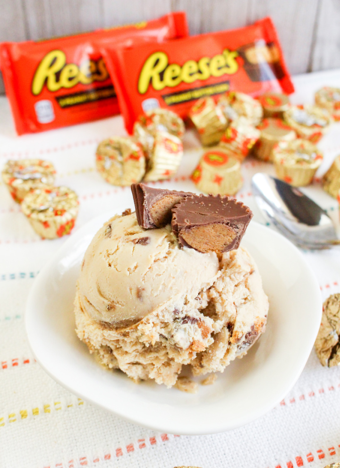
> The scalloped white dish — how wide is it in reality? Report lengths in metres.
0.112 m
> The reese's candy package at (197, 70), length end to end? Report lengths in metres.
0.121 m
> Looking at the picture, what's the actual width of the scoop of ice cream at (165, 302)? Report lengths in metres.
0.075 m
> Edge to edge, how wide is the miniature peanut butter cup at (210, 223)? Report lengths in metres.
0.030 m
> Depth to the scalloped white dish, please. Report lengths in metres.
0.236 m
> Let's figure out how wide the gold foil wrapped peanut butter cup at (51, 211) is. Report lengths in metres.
0.031 m
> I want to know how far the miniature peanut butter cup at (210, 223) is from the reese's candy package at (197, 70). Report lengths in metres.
0.234 m
